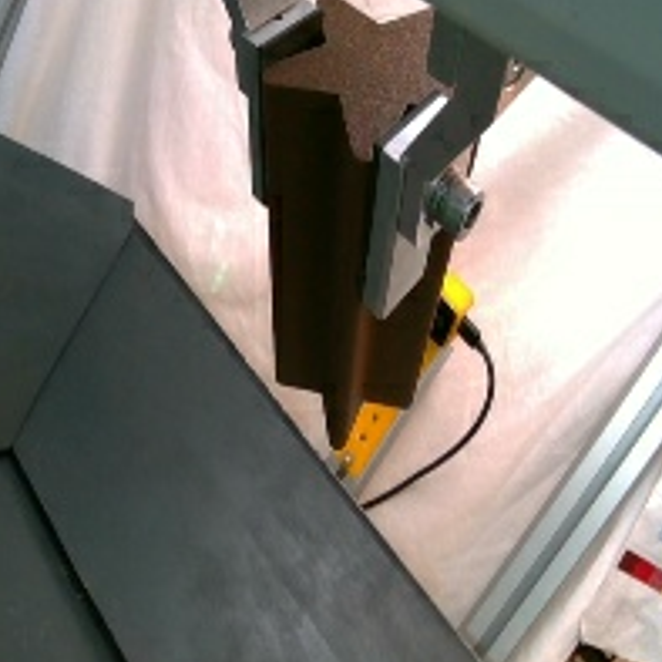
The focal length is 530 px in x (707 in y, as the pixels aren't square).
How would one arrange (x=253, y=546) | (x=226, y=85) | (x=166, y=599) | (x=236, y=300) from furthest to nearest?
(x=226, y=85)
(x=236, y=300)
(x=253, y=546)
(x=166, y=599)

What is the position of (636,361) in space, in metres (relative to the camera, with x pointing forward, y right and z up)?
(0.485, 0.273, -0.020)

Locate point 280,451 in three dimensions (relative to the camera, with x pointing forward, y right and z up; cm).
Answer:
(48.1, -4.7, -8.3)

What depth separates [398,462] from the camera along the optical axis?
55.7 cm

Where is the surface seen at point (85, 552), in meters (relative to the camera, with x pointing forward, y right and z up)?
(0.407, -0.196, -0.133)

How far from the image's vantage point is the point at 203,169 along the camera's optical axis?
637 mm

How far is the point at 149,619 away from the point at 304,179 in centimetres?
34.6

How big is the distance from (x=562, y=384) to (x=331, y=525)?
0.240 meters

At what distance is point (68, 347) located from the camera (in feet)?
1.615

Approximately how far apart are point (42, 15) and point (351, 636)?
0.807 metres

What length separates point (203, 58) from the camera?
654 mm

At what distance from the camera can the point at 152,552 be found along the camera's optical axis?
41.7 cm

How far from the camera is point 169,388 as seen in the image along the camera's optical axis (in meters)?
0.490

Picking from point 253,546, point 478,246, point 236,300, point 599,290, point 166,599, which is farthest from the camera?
point 236,300

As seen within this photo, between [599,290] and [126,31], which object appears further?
[126,31]

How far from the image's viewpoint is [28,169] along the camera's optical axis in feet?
1.498

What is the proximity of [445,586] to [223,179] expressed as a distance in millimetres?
418

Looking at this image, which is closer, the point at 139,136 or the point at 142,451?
the point at 142,451

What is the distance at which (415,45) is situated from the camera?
0.461 ft

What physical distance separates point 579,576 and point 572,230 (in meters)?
0.237

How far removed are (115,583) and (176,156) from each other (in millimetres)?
402

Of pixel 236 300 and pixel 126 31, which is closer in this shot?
pixel 236 300

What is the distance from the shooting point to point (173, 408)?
0.482 meters
